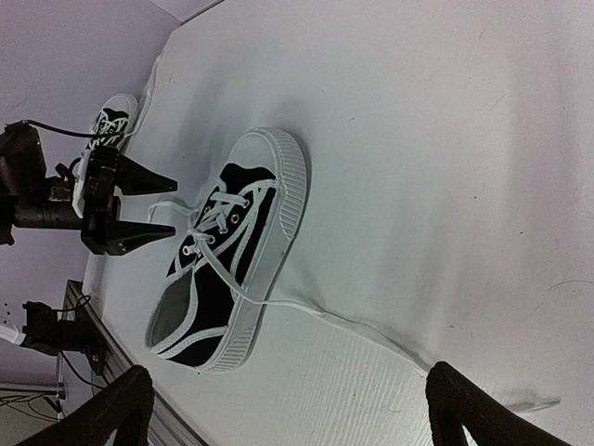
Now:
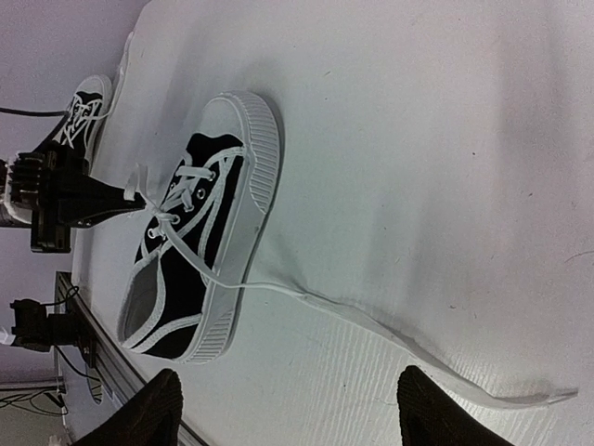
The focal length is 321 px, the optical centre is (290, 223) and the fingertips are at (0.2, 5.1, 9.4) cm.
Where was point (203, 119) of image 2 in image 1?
[238, 151]
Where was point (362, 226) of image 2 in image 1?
[377, 255]
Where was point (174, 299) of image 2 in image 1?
[205, 311]
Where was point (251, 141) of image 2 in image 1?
[282, 175]
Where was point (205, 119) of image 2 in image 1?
[240, 151]
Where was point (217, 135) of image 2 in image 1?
[251, 167]
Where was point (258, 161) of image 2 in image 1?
[288, 193]
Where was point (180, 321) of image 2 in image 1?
[208, 331]
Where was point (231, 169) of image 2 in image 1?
[264, 199]
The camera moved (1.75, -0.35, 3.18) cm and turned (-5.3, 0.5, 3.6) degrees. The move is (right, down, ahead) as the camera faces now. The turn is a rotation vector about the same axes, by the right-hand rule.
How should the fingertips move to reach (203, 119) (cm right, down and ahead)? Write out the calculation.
Same point in image 1: (238, 151)
Lens distortion: too large to triangulate
Depth by eye ≈ 26.9 cm
Right of the camera ≈ -7.7 cm
Down from the camera ≈ -9.3 cm
From the fingertips = (right, down, depth) - fingertips = (-7.7, -9.3, 26.9) - (0.2, 5.1, 9.4) = (-7.9, -14.4, 17.5) cm
Would closing now pinch that exact spot? no
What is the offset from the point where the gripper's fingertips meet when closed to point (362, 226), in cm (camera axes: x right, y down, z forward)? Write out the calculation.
Same point in image 1: (377, 255)
Lens distortion: too large to triangulate
Depth by eye ≈ 20.7 cm
Right of the camera = (x - centre x) · depth / focal length = (362 - 290) · 20.7 / 321 = 4.6 cm
Down from the camera = (y - centre y) · depth / focal length = (226 - 223) · 20.7 / 321 = 0.2 cm
From the fingertips = (right, down, depth) - fingertips = (4.6, 0.2, 20.7) - (0.2, 5.1, 9.4) = (4.4, -4.9, 11.3) cm
Would closing now pinch that exact spot? no
